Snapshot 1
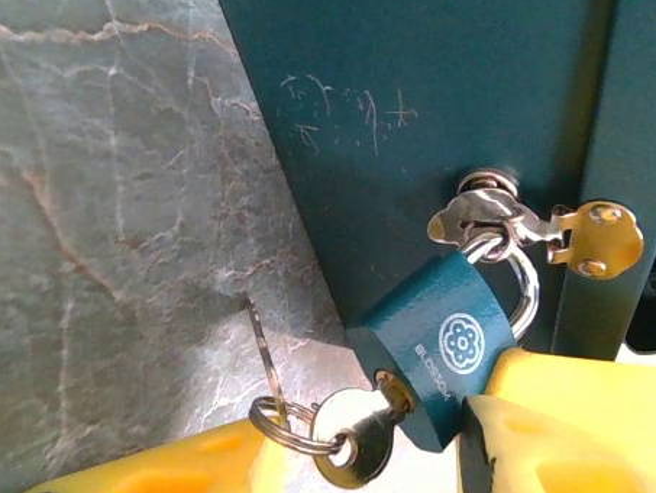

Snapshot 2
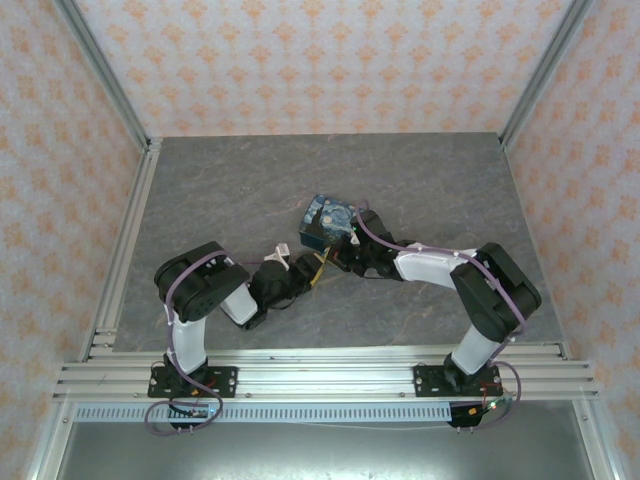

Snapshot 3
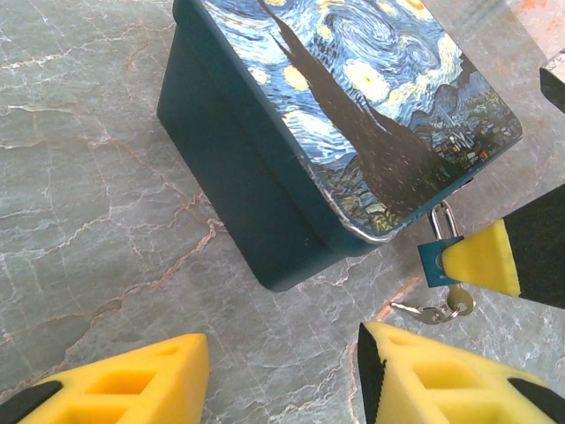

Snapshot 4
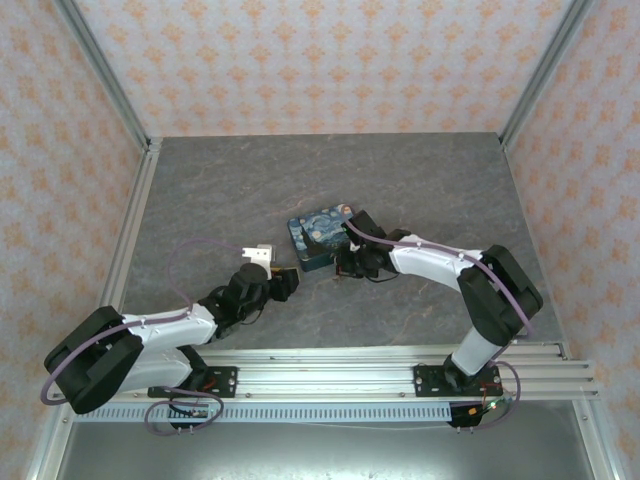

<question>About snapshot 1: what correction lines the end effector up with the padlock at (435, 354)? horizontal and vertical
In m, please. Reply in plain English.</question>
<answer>Move 0.011 meters to the right and 0.011 meters up to align with the padlock at (435, 354).</answer>
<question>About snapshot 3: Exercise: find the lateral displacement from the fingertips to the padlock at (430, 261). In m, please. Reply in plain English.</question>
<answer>Probably 0.082 meters to the right.</answer>
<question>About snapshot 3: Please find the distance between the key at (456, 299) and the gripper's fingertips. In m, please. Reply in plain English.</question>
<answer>About 0.151 meters from the key at (456, 299).</answer>
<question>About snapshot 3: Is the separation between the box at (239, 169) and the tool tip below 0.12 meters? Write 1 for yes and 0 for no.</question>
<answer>1</answer>
